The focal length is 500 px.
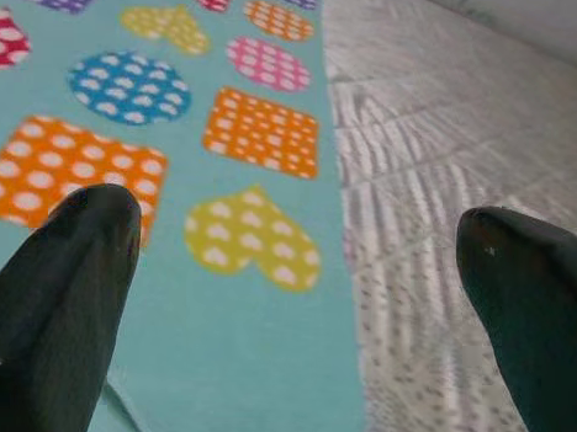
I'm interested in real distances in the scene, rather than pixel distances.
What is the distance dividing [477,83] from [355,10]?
0.292 m

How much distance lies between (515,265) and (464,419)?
0.383m

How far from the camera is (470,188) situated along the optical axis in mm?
689

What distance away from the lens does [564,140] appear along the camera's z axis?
966 mm

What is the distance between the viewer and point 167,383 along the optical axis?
0.333 m

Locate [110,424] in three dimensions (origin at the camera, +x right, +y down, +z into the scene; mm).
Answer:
(-106, 124, 300)

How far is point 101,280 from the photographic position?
79 millimetres

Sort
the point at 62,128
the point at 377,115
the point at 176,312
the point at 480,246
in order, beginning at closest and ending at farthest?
the point at 480,246, the point at 176,312, the point at 62,128, the point at 377,115

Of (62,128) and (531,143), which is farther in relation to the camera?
(531,143)

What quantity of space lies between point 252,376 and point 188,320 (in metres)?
0.062

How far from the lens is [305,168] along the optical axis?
0.573 metres

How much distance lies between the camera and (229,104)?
0.605 metres

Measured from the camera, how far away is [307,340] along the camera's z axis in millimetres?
405

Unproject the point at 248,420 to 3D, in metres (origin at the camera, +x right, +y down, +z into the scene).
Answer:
(-0.027, 0.136, 0.339)

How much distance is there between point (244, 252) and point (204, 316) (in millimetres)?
80

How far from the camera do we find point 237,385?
1.159ft

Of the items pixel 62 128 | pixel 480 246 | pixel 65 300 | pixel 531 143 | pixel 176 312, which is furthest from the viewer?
pixel 531 143

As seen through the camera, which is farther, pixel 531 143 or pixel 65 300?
pixel 531 143

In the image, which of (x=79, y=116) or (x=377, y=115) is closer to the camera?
(x=79, y=116)

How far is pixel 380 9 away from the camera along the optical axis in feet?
3.626

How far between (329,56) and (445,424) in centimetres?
59.9

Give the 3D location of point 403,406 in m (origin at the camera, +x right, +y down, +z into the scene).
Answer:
(0.090, 0.149, 0.402)

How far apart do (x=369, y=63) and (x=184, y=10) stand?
1.085ft
